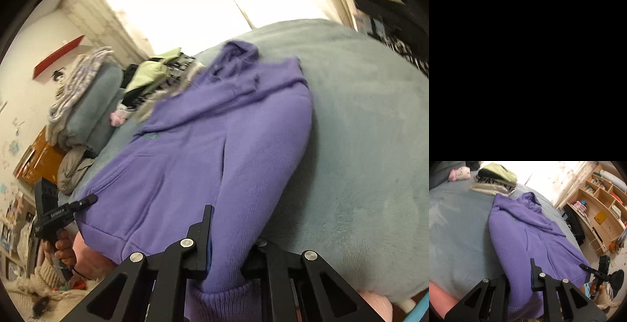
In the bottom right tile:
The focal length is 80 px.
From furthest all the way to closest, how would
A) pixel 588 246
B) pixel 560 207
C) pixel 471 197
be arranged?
pixel 560 207, pixel 588 246, pixel 471 197

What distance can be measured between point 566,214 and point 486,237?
1.81 meters

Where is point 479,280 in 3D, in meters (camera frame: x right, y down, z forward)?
(-0.119, 0.104, 0.144)

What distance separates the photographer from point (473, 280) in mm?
135

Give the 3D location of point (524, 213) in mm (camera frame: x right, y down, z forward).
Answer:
(-11, -138, 391)

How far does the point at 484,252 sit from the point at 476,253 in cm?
2.7

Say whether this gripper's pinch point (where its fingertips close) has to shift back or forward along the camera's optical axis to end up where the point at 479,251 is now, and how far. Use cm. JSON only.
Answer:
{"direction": "forward", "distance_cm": 6.2}

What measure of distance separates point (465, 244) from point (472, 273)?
91mm

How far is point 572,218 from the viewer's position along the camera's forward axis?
4.590ft

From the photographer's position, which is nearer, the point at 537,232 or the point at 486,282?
the point at 486,282

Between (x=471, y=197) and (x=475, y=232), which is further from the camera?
(x=471, y=197)

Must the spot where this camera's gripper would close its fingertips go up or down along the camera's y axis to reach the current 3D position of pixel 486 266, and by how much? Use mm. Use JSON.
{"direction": "down", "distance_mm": 40}

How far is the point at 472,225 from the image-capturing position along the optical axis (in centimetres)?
22.6

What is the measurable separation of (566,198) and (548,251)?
1.88m

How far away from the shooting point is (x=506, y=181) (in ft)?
1.26

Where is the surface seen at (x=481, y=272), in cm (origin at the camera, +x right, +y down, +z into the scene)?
(-11.8, 8.6, 16.2)

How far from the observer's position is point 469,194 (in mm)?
307

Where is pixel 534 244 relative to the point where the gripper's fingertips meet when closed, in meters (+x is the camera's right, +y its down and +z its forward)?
(0.031, -0.018, 0.166)

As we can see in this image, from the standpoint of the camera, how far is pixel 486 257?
0.643ft

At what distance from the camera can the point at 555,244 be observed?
380mm

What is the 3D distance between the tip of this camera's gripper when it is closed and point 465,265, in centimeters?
16.3

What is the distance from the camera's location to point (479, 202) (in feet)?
1.05

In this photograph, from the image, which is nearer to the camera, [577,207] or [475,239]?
[475,239]

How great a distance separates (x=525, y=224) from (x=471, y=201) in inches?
12.84

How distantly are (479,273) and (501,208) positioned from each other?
0.31m

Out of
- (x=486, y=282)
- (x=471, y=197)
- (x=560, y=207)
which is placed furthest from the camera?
(x=560, y=207)

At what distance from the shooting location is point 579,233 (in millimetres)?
1222
